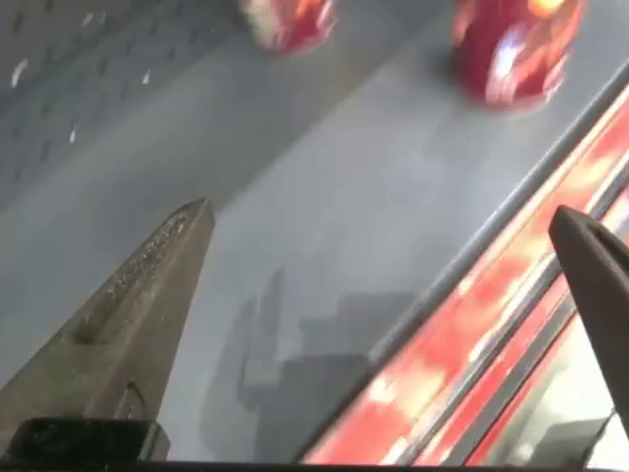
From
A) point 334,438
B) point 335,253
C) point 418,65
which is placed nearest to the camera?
point 334,438

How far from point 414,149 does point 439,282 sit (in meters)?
0.094

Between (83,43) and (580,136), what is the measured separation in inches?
13.38

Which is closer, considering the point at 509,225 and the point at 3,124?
the point at 509,225

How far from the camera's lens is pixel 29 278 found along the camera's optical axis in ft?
0.939

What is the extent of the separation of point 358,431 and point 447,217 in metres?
0.122

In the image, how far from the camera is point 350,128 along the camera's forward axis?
0.953ft

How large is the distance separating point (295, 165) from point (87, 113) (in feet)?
0.592

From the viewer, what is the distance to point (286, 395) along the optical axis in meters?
0.206

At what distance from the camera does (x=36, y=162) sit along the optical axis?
1.111 ft

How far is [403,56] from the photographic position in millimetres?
320

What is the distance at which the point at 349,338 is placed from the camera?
21.4 cm

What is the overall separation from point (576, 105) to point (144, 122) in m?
0.306

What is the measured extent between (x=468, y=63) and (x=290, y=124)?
12.3 cm

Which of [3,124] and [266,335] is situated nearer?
[266,335]

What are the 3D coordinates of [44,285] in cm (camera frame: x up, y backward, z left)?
(-3.1, -28.0, 16.7)

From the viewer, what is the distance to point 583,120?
25.5 centimetres

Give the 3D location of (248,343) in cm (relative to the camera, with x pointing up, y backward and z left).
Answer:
(-5.5, -22.5, 3.4)

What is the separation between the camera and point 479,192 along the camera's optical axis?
0.799 feet

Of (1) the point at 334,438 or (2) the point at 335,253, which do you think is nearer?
(1) the point at 334,438

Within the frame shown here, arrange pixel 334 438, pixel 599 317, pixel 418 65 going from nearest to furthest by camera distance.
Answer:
pixel 599 317
pixel 334 438
pixel 418 65

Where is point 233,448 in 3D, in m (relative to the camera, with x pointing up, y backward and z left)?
(-0.097, -0.199, 0.037)

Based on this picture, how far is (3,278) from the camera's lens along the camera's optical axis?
29.2 cm
